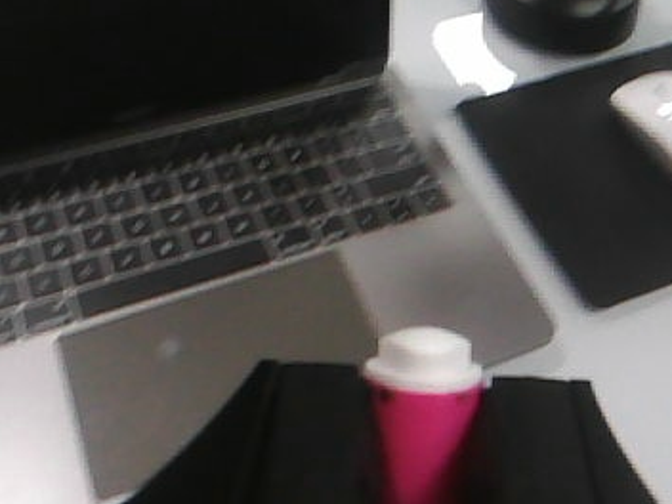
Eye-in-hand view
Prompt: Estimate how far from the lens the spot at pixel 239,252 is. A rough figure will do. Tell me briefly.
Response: It's roughly 0.47 m from the lens.

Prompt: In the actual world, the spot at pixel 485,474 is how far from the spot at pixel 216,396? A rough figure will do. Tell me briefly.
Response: Around 0.33 m.

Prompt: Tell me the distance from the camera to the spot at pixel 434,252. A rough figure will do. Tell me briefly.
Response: Maybe 0.48 m.

